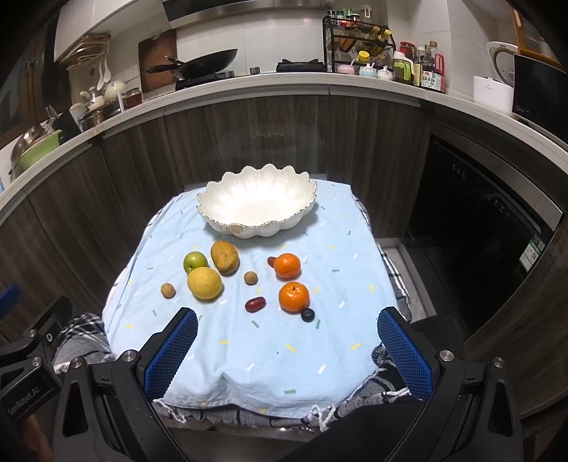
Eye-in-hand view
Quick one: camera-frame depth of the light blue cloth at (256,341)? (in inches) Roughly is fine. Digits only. 11
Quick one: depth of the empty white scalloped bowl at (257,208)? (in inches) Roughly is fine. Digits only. 21
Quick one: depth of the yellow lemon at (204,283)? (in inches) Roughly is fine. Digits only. 13
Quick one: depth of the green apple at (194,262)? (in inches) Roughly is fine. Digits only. 14
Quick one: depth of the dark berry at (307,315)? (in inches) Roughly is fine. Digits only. 12
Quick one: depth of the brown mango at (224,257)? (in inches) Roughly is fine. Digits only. 15
